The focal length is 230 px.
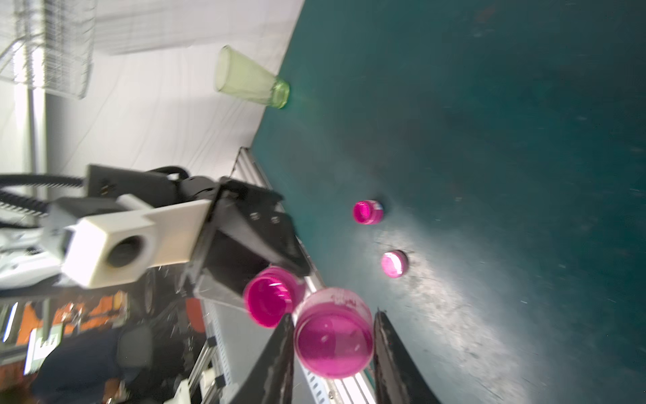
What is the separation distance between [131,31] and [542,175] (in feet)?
2.268

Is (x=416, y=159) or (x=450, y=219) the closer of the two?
(x=450, y=219)

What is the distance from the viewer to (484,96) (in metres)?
0.255

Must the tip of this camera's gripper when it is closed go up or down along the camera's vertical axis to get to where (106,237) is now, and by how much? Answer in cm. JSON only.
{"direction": "up", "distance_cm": 3.2}

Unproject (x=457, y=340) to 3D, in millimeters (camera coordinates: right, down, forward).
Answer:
(144, 150, 255)

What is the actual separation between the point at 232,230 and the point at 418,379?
14.8 centimetres

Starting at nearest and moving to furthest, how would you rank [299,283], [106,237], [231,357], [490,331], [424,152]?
[106,237] < [299,283] < [490,331] < [424,152] < [231,357]

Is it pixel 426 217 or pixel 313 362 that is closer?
pixel 313 362

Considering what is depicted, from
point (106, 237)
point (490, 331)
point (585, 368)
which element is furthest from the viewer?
point (490, 331)

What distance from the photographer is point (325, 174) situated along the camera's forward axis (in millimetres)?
423

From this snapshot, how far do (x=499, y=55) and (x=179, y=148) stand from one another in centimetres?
69.4

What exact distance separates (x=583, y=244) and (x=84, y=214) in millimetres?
354

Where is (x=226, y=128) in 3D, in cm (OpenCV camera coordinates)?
(-28.3, -17.8, 62.8)

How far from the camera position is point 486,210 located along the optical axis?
9.66 inches

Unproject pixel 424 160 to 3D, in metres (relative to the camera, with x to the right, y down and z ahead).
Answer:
(0.124, -0.045, 0.296)

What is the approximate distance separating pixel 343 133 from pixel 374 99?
0.072 m

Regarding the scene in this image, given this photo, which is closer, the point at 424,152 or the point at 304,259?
the point at 304,259

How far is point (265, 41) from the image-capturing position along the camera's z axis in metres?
0.548

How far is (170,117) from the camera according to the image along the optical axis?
0.554 metres

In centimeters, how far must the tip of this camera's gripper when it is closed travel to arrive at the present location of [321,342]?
1.2

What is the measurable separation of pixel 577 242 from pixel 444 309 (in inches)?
5.39

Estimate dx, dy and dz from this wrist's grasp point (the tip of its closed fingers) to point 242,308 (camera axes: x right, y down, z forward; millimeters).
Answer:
(-67, 28, 78)

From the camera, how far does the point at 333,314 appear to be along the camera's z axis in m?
0.082

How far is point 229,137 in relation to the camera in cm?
64.5

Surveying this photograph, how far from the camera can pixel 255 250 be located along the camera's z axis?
0.163 m

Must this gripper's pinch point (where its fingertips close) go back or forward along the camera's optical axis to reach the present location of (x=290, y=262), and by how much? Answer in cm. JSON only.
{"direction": "forward", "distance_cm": 6.0}

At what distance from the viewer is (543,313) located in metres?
0.208
